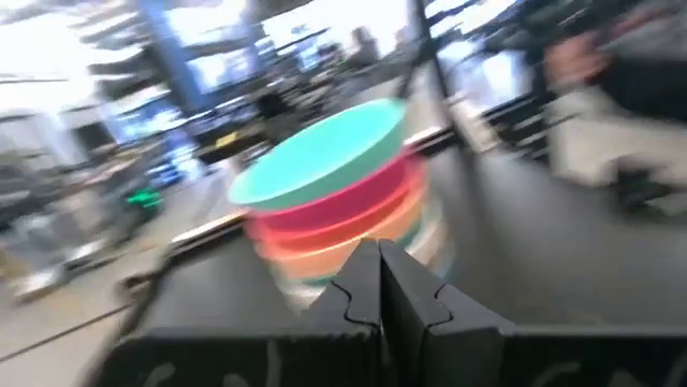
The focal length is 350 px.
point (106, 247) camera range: 3.79 meters
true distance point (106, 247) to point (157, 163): 1.36 meters
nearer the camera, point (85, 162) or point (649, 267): Point (649, 267)
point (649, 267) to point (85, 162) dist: 5.06 meters
